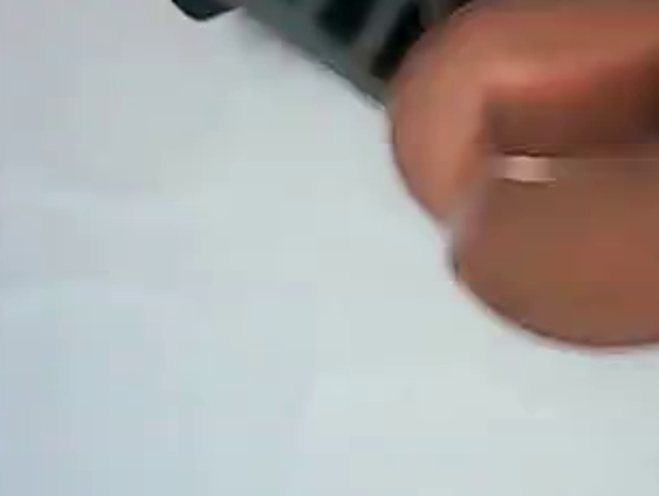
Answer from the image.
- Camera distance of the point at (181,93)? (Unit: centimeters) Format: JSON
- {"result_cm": 31.2}
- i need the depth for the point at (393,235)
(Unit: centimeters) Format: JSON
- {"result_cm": 31.3}
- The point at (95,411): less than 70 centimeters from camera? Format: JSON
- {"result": true}
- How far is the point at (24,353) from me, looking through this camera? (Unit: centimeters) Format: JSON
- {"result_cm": 29.0}
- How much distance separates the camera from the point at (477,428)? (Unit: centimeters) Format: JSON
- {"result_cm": 30.6}
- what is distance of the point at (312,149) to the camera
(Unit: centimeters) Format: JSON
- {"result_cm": 31.4}
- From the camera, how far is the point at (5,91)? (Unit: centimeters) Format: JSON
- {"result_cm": 30.6}
